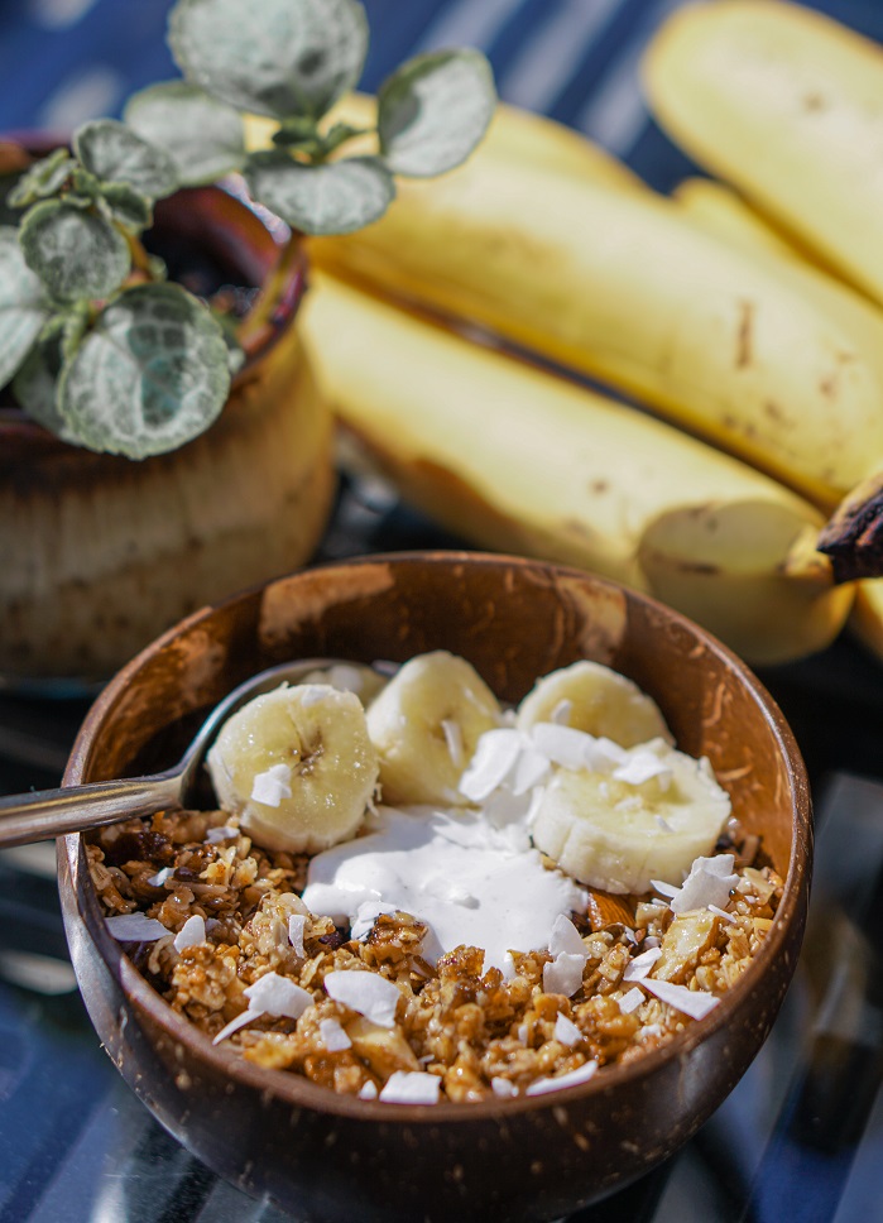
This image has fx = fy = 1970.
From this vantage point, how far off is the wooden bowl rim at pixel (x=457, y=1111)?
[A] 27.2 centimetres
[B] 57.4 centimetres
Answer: A
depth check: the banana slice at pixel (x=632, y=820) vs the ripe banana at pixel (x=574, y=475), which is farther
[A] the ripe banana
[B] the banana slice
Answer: A
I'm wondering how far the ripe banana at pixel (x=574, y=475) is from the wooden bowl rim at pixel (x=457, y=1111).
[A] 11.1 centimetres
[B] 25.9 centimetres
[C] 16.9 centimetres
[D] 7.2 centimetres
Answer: C
